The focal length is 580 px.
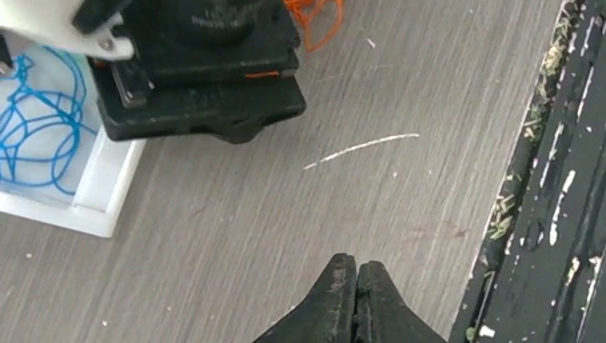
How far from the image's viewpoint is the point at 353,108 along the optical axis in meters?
0.393

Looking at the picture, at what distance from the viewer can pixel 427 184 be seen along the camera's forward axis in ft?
1.230

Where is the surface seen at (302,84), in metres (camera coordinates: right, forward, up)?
(0.001, 0.402, 0.059)

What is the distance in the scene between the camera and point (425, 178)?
1.234ft

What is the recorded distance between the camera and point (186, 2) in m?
0.241

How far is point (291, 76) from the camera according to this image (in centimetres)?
30.4

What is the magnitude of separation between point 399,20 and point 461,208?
137 millimetres

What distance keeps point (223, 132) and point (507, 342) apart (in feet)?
0.711

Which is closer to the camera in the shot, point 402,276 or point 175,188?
point 402,276

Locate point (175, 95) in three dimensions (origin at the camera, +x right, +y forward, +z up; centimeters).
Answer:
(-5.6, 26.9, 3.4)

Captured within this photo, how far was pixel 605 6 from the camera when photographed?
1.231ft

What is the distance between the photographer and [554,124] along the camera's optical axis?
14.45 inches

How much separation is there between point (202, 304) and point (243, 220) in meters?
0.062

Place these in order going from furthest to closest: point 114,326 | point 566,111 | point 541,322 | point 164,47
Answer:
point 114,326 → point 566,111 → point 541,322 → point 164,47

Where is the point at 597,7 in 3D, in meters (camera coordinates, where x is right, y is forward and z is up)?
(0.200, 0.376, 0.112)

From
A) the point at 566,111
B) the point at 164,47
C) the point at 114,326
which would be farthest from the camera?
the point at 114,326

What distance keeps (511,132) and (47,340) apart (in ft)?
1.119

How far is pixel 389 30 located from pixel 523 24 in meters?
0.092

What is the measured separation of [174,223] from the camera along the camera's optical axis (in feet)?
1.314

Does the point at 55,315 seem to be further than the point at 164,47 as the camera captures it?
Yes

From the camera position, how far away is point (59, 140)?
42.1cm

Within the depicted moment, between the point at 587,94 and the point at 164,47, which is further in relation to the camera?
the point at 587,94

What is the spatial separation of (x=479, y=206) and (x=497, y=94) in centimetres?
7.7
